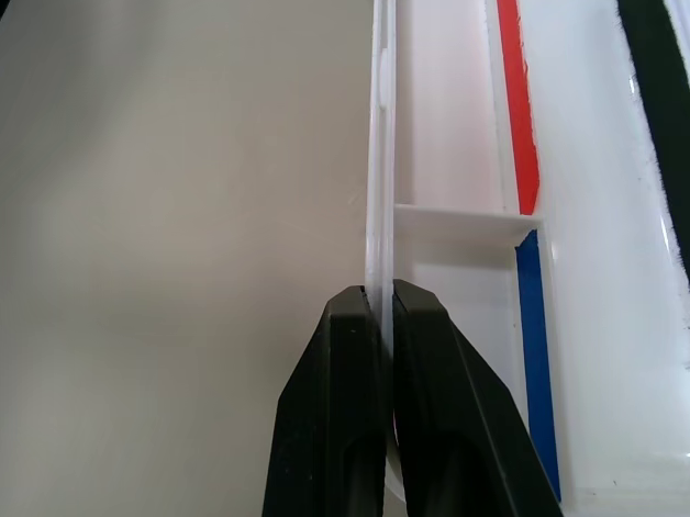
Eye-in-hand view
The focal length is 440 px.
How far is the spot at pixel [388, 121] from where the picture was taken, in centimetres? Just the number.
9.7
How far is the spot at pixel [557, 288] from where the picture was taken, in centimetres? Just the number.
10.8
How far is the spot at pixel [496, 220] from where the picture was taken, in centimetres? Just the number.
11.3
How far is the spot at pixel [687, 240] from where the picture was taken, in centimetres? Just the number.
9.6
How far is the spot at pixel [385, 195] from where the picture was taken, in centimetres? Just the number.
9.3
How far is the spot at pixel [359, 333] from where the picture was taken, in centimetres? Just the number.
7.0
